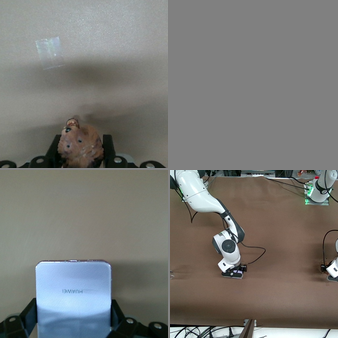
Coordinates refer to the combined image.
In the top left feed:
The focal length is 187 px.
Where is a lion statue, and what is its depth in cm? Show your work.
Location: (79, 153)
Endpoints: (58, 153), (103, 153)
Apparent size = 103 - 58 = 45 px
Actual size ≈ 3.3 cm
Depth = focal length · actual size / apparent size = 187 · 3.3 / 45 = 13.7 cm
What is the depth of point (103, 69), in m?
0.191
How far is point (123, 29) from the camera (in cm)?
18.6
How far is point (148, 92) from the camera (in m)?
0.196
